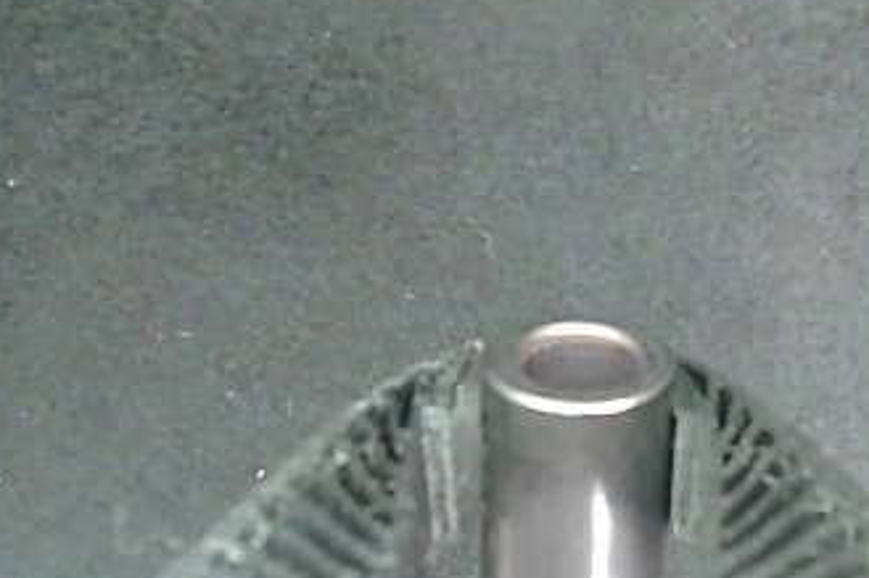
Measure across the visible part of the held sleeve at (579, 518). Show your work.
True span: about 1.9 cm
Endpoints: (483, 516), (668, 520)
Span in pixels = sqrt((668 - 483)^2 + (520 - 516)^2) = 185 px
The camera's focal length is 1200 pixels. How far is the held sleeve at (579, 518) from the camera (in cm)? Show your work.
Distance from the camera = focal length * true span / span in pixels = 1200 * 1.9 / 185 = 12.3 cm
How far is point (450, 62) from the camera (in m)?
0.19
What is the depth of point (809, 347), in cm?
19.6
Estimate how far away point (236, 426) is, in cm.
20.1
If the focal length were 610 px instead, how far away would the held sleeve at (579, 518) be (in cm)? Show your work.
Distance from the camera = focal length * true span / span in pixels = 610 * 1.9 / 185 = 6.3 cm
